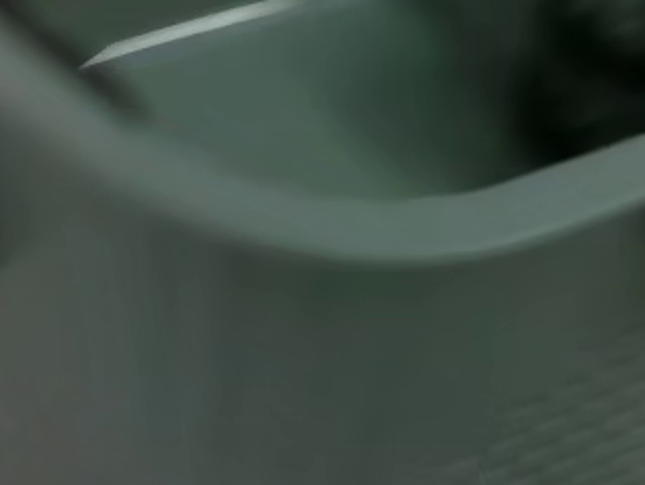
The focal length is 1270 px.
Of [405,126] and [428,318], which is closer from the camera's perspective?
[428,318]

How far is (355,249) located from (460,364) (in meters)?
0.03

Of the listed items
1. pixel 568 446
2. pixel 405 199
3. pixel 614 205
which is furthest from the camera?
pixel 405 199

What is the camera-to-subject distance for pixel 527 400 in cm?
21.0

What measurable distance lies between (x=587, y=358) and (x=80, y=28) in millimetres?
278

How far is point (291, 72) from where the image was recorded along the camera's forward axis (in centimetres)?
45.9

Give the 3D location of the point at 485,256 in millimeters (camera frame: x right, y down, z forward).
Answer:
(21, 2, 166)

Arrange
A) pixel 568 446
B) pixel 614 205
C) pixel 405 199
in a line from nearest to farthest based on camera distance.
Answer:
pixel 614 205 < pixel 568 446 < pixel 405 199

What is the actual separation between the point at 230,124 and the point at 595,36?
125 millimetres

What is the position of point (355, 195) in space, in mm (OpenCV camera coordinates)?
(11, -16, 423)

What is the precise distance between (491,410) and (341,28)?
296 millimetres

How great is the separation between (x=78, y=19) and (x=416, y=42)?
0.421 ft

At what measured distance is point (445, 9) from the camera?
499 mm

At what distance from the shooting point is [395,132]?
445 mm

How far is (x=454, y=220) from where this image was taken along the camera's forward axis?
0.545 ft

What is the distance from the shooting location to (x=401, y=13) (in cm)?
49.3

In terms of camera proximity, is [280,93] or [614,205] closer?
[614,205]

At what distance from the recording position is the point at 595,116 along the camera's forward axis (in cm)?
42.0

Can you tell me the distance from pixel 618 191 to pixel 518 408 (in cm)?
5.3

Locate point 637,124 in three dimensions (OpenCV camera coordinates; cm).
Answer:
(10.4, -3.9, 41.9)

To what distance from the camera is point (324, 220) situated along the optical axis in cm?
16.5

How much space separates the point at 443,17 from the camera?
1.624ft
